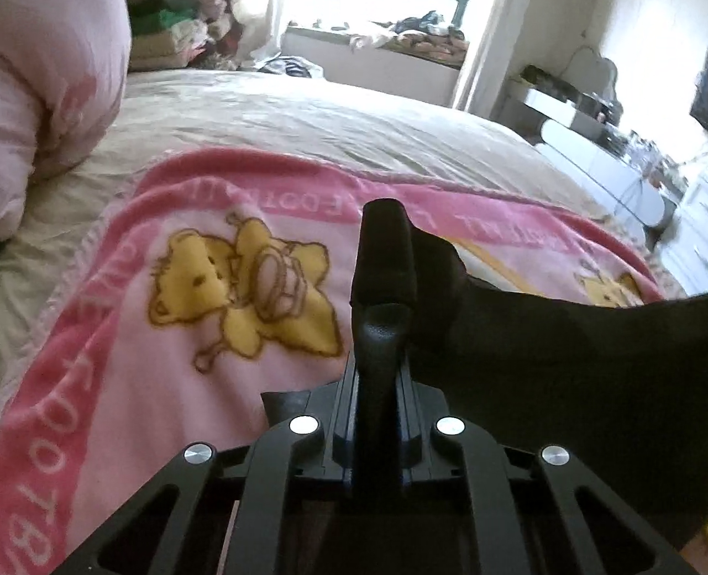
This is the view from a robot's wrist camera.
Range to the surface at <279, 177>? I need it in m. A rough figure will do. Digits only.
0.51
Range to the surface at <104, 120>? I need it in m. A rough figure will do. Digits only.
0.46
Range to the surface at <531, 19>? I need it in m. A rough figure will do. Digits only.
1.77
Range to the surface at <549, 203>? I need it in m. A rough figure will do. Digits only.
0.66
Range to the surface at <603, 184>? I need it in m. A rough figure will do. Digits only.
1.42
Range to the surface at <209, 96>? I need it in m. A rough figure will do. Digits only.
0.90
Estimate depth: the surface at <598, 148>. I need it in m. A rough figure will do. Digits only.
1.46
